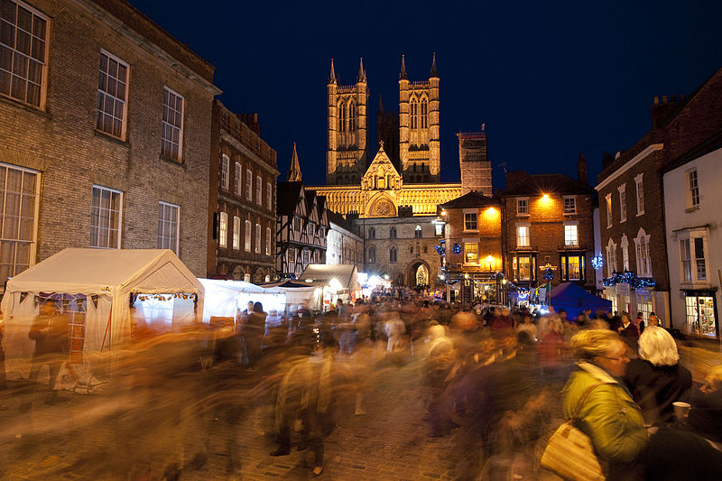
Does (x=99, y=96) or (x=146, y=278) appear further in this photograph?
(x=99, y=96)

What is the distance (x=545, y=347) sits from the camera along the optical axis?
894cm

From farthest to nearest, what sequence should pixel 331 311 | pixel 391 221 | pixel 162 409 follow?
pixel 391 221 → pixel 331 311 → pixel 162 409

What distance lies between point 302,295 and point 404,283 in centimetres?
5691

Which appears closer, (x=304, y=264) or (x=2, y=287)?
(x=2, y=287)

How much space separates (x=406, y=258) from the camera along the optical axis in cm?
7838

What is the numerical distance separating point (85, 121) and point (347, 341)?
9.57 m

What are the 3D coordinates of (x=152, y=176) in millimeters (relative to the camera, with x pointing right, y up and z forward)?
(-6720, 2070, 14492)

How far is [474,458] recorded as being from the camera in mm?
6008

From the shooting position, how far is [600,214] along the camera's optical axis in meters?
27.6

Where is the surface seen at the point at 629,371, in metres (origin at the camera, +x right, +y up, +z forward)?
(2.78, -1.35, 4.64)

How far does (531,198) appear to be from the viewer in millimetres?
33719

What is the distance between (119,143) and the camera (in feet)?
43.2

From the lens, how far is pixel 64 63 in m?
11.3

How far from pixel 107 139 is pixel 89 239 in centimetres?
292

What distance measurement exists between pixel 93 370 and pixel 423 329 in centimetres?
876

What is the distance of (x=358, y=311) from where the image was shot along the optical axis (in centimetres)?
1883

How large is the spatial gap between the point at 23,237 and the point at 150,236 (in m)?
4.04

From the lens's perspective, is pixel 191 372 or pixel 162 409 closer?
pixel 162 409

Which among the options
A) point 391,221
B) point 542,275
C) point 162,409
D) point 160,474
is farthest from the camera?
point 391,221

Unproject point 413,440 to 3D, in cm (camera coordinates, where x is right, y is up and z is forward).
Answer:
(79, -301, 675)

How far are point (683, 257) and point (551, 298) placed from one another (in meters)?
5.48

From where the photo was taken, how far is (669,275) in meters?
18.9
